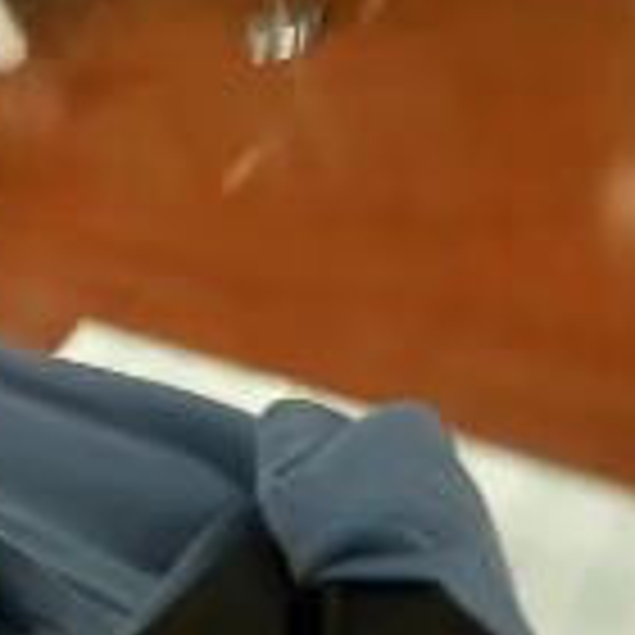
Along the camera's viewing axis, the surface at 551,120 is 99.3 cm out.
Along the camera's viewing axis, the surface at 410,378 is 84.7 cm out.
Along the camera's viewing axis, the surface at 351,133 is 109.6 cm out.
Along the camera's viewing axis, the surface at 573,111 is 99.0 cm out.
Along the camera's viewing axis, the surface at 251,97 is 121.4 cm out.
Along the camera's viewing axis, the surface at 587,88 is 100.5 cm out.
